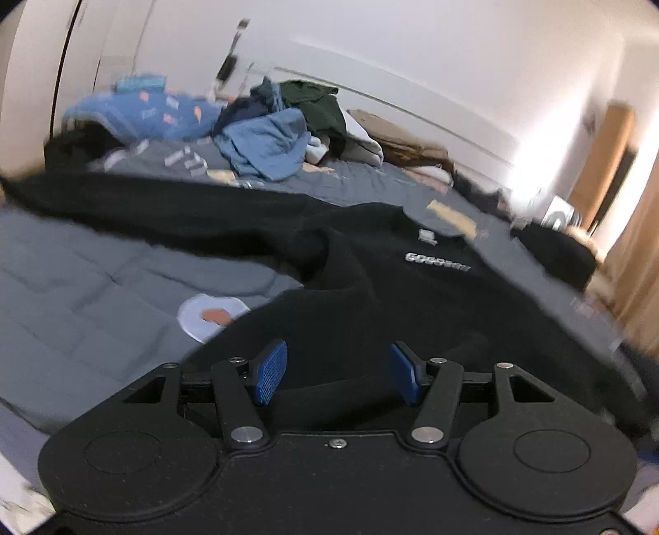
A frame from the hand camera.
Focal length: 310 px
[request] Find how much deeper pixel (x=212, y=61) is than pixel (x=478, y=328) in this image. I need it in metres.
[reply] 1.13 meters
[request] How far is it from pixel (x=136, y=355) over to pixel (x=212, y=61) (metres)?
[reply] 2.06 meters
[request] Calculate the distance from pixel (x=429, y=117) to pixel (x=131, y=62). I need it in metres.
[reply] 2.11 meters
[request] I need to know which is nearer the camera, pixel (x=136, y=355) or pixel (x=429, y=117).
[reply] pixel (x=136, y=355)
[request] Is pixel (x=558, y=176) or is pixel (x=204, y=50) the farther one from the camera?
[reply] pixel (x=558, y=176)
